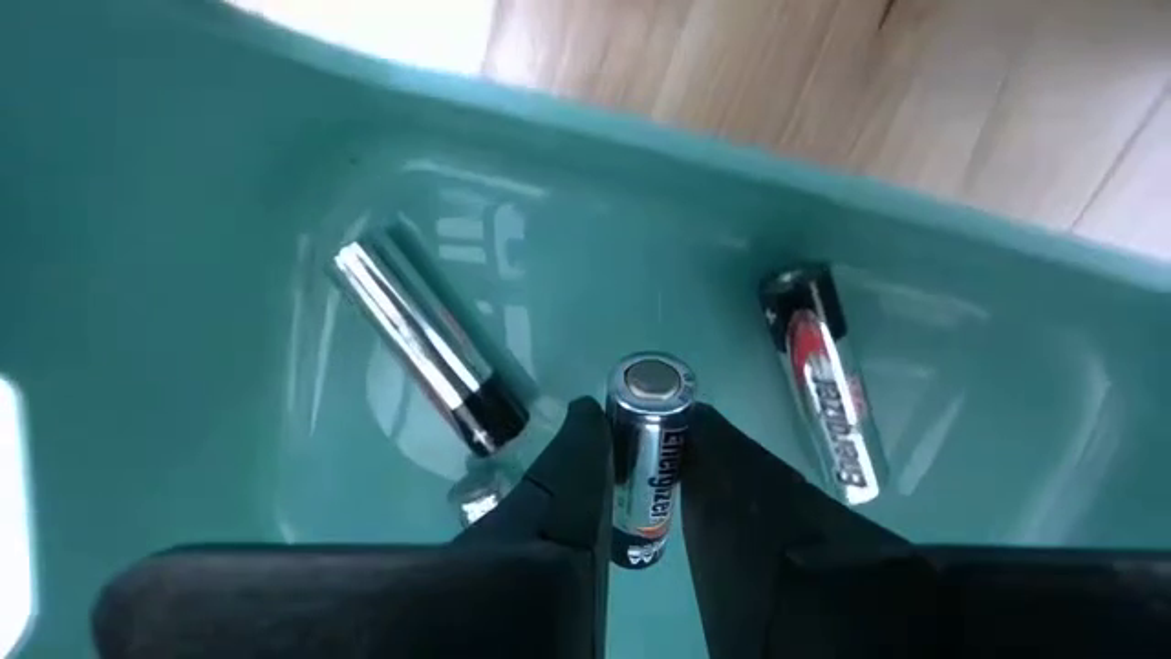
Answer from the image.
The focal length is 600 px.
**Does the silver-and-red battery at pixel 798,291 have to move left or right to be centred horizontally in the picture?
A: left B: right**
A

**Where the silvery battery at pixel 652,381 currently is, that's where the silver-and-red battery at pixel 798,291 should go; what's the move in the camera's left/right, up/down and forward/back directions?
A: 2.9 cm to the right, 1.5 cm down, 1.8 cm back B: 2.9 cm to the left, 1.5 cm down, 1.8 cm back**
B

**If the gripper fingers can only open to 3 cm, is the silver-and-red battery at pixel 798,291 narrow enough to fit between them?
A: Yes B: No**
A

